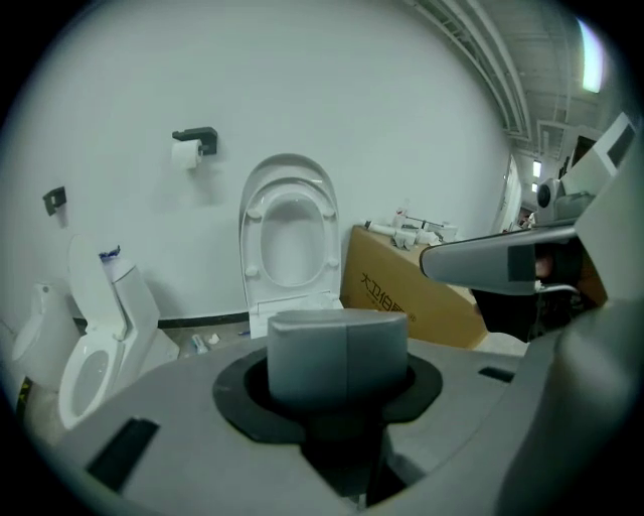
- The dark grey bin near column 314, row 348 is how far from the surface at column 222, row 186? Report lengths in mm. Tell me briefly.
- I don't see a dark grey bin.
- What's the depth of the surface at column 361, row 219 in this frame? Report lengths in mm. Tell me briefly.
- Looks like 903 mm.
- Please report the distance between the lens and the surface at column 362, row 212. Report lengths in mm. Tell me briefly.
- Looks like 894 mm.
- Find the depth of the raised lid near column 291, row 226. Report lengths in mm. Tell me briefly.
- Estimated at 559 mm.
